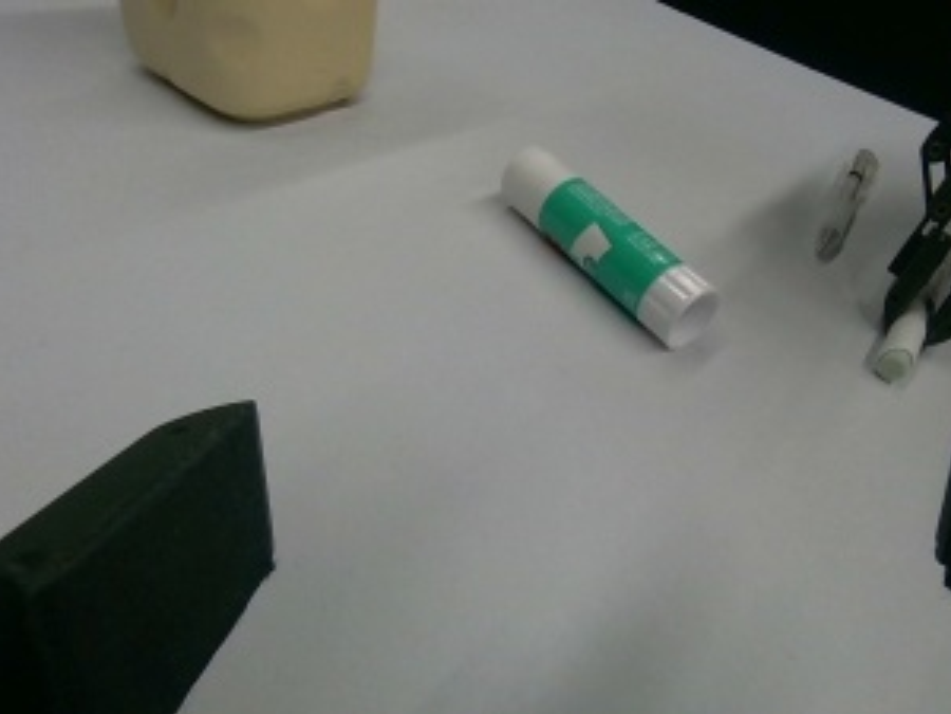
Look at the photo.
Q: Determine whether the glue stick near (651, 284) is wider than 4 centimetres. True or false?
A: False.
